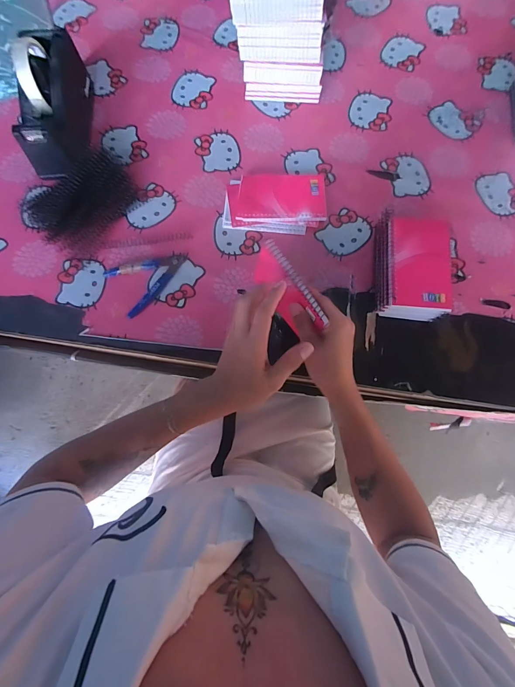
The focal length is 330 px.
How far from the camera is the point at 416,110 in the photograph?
0.593 m

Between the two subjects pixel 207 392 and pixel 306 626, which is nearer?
pixel 306 626

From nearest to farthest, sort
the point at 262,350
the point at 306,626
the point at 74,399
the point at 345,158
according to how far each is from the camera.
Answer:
the point at 306,626, the point at 262,350, the point at 345,158, the point at 74,399

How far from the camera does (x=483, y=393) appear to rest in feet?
1.564

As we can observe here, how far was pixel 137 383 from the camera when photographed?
135.5 cm

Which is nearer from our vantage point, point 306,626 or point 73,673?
point 73,673

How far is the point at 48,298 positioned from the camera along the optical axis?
1.660 feet

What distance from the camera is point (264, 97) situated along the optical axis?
0.598 meters

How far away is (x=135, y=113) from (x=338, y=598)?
74.2cm

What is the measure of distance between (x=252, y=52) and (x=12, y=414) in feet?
4.812

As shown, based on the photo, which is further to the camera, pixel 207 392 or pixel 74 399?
pixel 74 399

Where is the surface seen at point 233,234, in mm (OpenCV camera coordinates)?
(-39, -174, 531)

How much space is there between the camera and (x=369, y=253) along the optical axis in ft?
1.705

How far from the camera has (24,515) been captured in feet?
0.910

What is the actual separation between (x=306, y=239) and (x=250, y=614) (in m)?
0.473

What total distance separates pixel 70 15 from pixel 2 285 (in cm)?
57.1

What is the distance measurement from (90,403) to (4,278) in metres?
0.888

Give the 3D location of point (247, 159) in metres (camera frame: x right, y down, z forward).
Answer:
(-0.018, -0.315, 0.569)

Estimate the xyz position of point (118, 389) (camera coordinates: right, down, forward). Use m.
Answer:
(-0.559, 0.188, 1.340)

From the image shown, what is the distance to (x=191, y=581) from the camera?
0.203m

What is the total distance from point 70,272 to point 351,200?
468 millimetres

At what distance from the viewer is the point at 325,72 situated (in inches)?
24.41

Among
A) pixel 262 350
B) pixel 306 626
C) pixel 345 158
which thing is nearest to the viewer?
pixel 306 626
